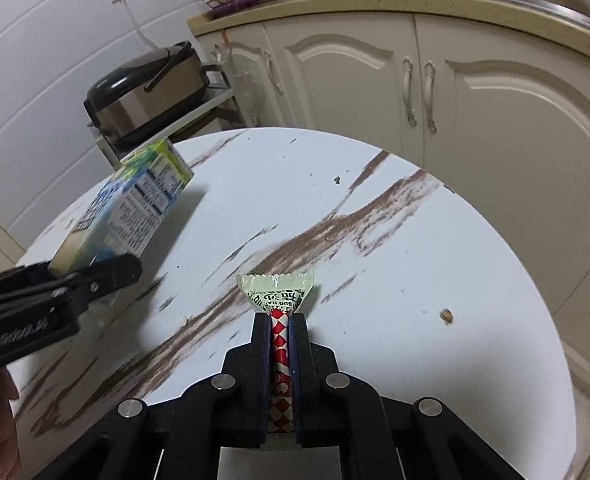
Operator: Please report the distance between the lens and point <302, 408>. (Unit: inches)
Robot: About 2.8 in
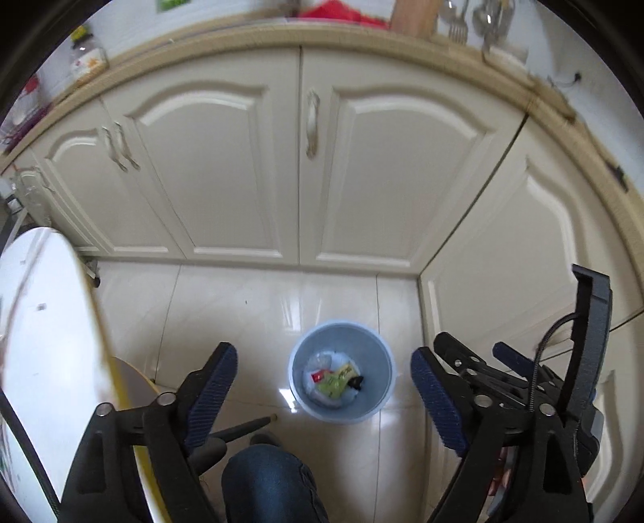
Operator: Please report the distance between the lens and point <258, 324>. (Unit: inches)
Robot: About 32.1 in
